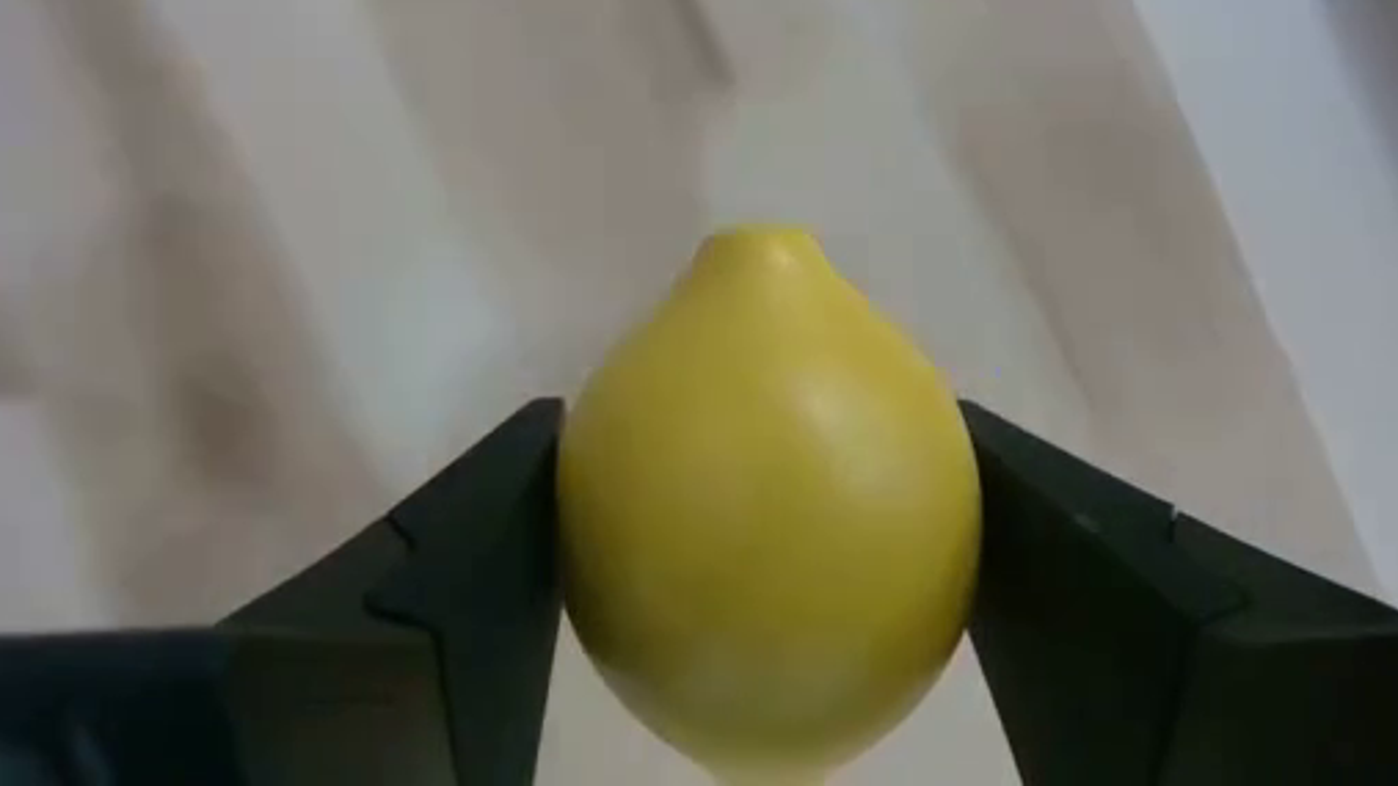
The yellow lemon at <767, 484> sits 7.6 cm from the camera.
The width across the yellow lemon at <767, 484> works out to 4.2 cm.
